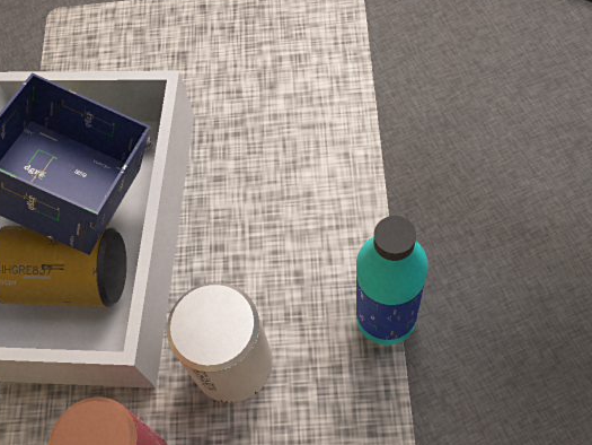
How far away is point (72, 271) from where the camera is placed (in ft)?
2.122

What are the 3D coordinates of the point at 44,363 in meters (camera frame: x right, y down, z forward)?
(-0.211, 0.118, 0.611)

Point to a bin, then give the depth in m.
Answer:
(56,159), 0.689 m

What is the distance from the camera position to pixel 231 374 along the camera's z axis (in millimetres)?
578

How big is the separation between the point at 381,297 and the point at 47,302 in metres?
0.309

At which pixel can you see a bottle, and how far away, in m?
(390,281), 0.553 m

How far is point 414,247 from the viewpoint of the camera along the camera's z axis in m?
0.549

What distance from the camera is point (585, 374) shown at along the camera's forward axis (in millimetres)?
646

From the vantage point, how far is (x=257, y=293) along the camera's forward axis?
70.2 cm

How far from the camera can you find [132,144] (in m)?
0.688

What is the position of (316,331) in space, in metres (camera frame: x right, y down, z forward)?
(0.019, 0.101, 0.681)

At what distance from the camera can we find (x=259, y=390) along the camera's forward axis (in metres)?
0.654

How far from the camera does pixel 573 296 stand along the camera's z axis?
2.226 feet

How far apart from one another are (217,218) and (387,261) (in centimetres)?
25.0

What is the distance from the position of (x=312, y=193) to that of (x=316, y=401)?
0.210 meters

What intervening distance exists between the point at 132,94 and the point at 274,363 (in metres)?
0.310
